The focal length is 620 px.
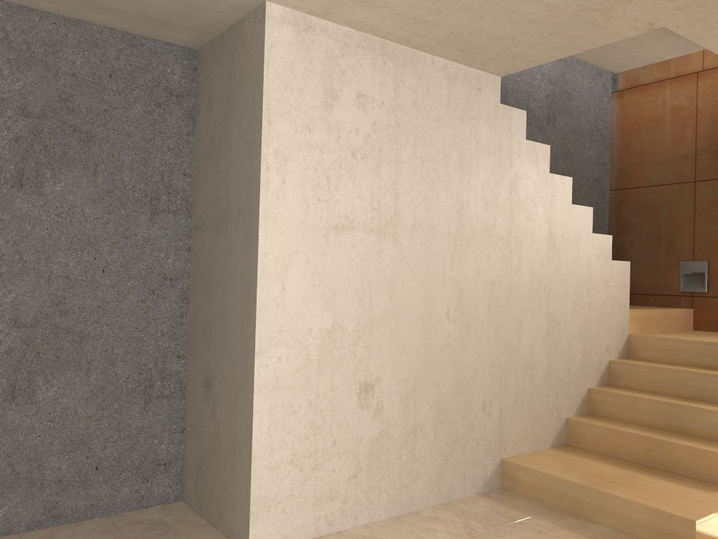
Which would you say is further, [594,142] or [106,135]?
[594,142]

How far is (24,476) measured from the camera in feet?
9.71

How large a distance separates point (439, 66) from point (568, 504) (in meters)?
2.52

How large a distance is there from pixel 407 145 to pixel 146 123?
139cm

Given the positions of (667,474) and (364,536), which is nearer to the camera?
(364,536)

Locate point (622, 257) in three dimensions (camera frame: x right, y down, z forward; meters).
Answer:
(2.45, -0.11, 5.77)

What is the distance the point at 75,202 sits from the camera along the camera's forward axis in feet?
10.1

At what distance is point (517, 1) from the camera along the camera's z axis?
2.75 m

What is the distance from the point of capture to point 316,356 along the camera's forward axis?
2991mm

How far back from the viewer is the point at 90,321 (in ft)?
10.3

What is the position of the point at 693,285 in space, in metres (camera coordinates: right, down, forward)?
(2.82, 0.13, 5.26)

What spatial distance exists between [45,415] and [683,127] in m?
5.28

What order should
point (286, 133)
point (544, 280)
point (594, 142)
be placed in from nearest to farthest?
point (286, 133) → point (544, 280) → point (594, 142)

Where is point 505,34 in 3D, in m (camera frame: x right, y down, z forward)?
(0.73, -1.18, 3.11)

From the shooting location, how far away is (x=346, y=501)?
310 centimetres

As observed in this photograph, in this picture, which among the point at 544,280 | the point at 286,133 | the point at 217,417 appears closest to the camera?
the point at 286,133

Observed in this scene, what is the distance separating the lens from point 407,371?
334 centimetres

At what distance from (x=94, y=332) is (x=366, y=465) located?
1.54m

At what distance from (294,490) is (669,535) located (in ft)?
5.92

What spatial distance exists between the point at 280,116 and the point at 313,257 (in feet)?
2.21

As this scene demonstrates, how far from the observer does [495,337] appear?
3.76m

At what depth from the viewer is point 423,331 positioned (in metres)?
3.41
